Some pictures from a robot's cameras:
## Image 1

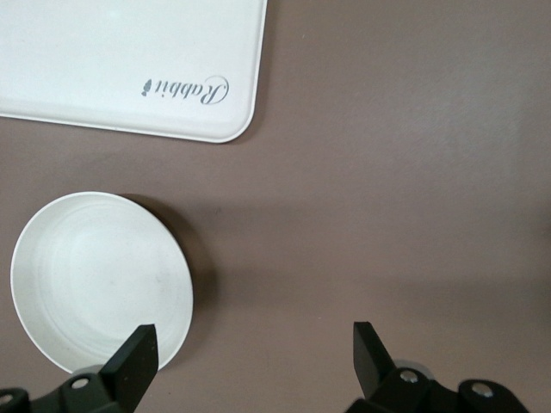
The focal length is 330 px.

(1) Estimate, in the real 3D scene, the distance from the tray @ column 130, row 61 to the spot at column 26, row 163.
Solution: approximately 15.8 cm
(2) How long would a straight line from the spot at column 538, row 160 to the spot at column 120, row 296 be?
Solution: approximately 41.0 cm
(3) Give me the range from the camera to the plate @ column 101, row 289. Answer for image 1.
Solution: approximately 34.6 cm
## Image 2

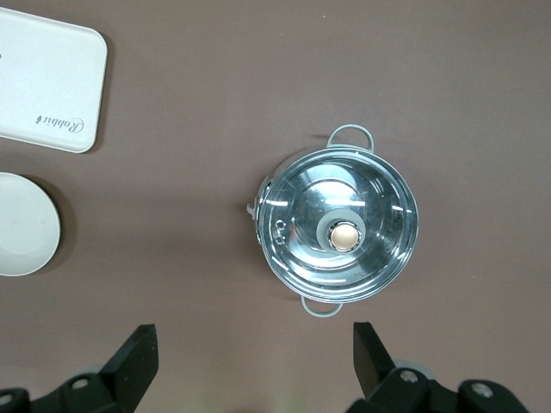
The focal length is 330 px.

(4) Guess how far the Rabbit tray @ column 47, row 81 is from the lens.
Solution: approximately 59.0 cm
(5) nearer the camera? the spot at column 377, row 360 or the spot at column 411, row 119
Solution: the spot at column 377, row 360
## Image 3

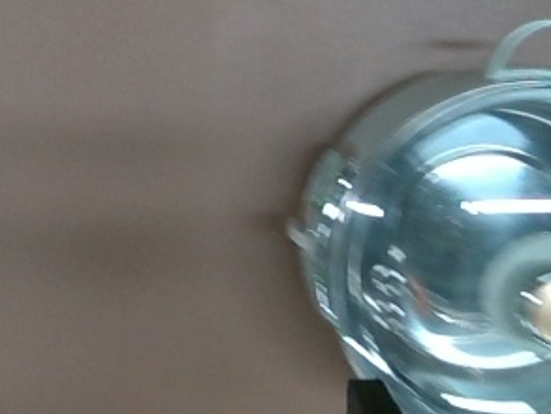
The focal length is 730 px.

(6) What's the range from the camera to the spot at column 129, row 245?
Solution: approximately 58.3 cm
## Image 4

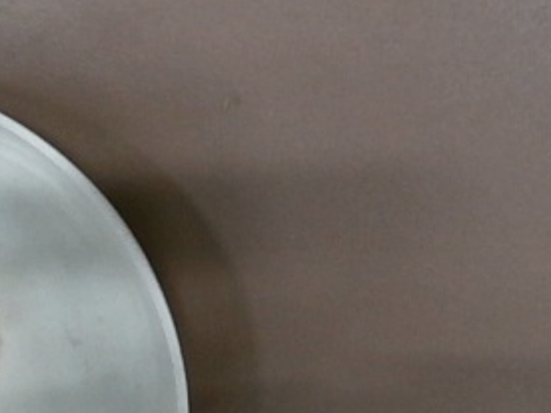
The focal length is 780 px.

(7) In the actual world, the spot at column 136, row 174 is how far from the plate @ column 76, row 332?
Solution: approximately 5.6 cm
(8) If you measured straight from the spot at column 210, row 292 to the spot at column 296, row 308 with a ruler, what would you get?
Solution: approximately 2.8 cm
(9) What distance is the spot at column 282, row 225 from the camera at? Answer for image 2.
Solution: approximately 55.7 cm
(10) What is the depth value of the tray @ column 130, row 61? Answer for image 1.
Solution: approximately 31.0 cm
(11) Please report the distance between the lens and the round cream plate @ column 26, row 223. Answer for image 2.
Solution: approximately 63.4 cm
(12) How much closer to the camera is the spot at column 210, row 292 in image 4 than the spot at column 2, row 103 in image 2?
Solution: 34.6 cm
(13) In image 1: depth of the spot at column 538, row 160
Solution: approximately 27.7 cm
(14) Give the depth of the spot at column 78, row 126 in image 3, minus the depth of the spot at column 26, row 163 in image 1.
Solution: 21.8 cm
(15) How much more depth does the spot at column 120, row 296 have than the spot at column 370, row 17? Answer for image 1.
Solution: approximately 6.3 cm
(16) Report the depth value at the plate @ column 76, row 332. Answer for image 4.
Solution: approximately 25.4 cm
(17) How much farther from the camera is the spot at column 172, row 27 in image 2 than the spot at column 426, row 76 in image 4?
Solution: 35.4 cm
